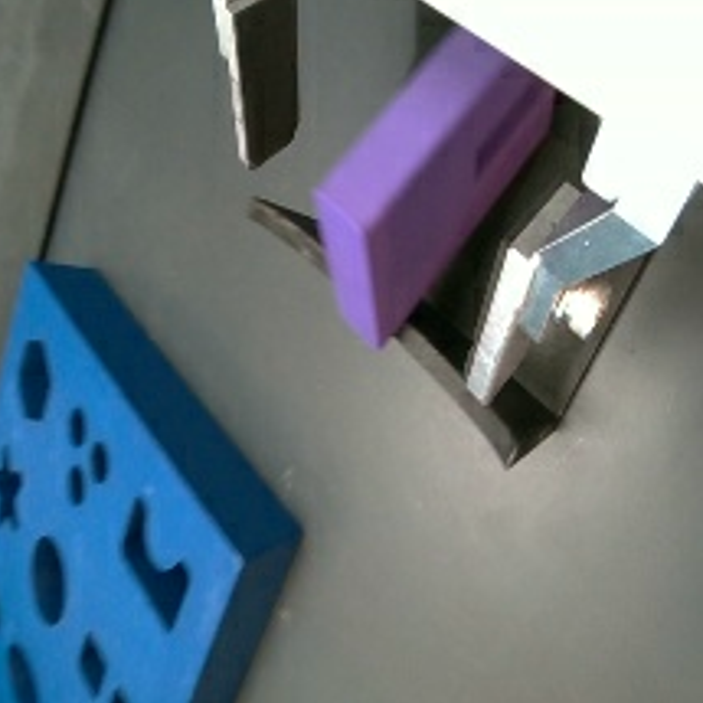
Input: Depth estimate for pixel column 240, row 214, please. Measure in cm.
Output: 30 centimeters
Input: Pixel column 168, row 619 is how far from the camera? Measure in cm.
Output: 27 centimeters
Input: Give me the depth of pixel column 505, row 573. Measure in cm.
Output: 22 centimeters
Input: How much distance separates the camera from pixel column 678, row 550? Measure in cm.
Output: 19 centimeters
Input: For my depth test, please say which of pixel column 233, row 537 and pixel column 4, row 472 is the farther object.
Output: pixel column 4, row 472
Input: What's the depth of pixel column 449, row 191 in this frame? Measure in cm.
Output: 16 centimeters
